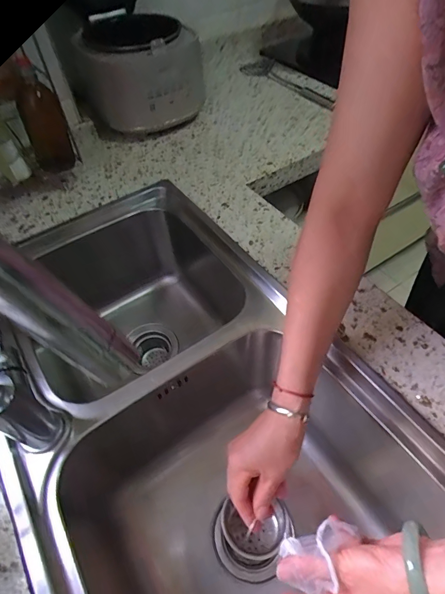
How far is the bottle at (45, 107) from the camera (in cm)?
63.2
